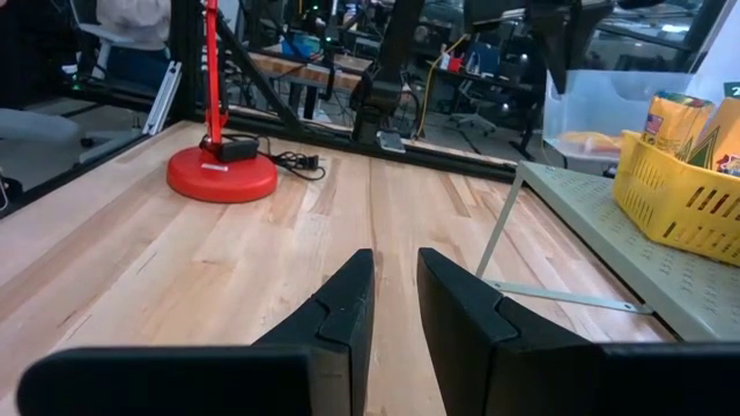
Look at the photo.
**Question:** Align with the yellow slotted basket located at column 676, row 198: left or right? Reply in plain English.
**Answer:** Relative to my fingers, the yellow slotted basket located at column 676, row 198 is on my right.

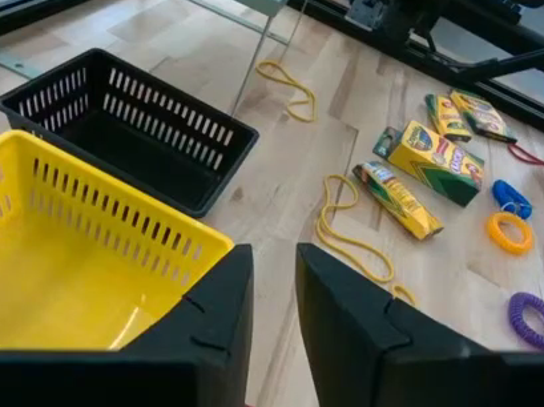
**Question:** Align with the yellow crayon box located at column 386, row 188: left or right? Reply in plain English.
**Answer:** Relative to my fingers, the yellow crayon box located at column 386, row 188 is on my right.

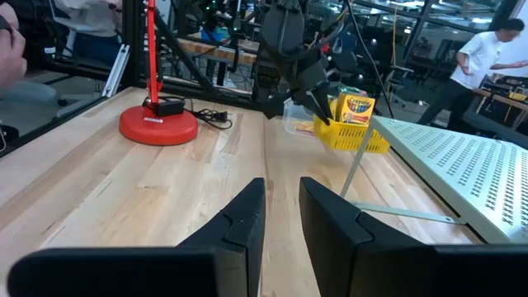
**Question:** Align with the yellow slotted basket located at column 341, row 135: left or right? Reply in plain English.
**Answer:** Relative to my fingers, the yellow slotted basket located at column 341, row 135 is on my right.

